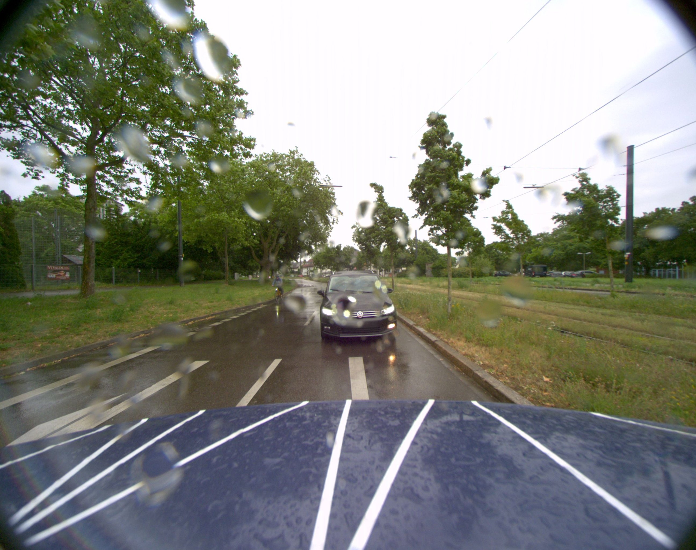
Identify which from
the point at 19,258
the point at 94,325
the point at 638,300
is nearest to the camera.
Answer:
the point at 94,325

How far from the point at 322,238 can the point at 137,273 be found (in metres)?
19.0

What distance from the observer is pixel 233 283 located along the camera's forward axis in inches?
853

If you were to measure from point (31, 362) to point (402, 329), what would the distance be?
317 inches

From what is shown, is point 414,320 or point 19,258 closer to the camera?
point 414,320

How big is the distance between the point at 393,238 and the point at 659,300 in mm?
10443

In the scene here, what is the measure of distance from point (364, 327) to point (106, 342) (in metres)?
6.53

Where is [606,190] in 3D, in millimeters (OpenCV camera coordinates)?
(12098, -4110, 11495)

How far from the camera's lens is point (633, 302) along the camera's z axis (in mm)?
9223

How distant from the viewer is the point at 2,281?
44.1 feet

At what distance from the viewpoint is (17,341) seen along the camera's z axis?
17.7 ft

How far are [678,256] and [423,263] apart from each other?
3514 cm

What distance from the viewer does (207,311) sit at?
34.9 feet

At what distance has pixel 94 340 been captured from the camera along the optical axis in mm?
6078

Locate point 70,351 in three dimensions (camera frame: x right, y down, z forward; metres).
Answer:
(-6.18, 1.63, 5.42)

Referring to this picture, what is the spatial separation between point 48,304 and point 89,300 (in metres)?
1.93

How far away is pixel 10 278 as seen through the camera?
1325 centimetres

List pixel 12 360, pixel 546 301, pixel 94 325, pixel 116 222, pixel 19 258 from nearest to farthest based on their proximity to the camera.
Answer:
pixel 12 360
pixel 94 325
pixel 546 301
pixel 19 258
pixel 116 222

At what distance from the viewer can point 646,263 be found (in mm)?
33169

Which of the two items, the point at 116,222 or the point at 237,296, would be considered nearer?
the point at 237,296

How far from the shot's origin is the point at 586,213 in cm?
1149

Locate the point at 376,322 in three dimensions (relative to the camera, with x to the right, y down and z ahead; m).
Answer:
(0.58, 0.97, 5.28)
